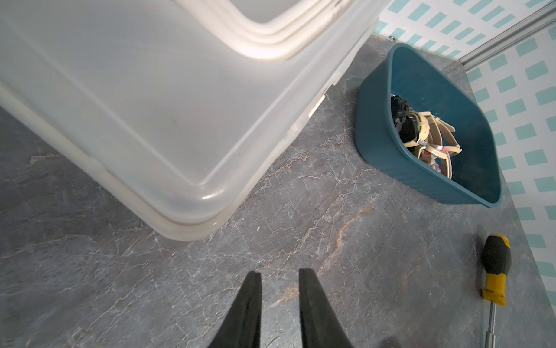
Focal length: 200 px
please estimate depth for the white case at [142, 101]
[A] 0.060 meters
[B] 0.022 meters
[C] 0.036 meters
[A]

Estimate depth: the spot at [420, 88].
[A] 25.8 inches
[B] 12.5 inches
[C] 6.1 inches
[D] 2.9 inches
[B]

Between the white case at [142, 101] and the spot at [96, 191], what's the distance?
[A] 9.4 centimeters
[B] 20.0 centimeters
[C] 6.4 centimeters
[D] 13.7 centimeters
[D]

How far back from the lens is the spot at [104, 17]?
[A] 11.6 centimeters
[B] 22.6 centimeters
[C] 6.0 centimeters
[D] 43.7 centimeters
[C]

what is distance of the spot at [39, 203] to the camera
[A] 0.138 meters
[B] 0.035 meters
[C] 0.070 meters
[A]

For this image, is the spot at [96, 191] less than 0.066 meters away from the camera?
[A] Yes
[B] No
[B]

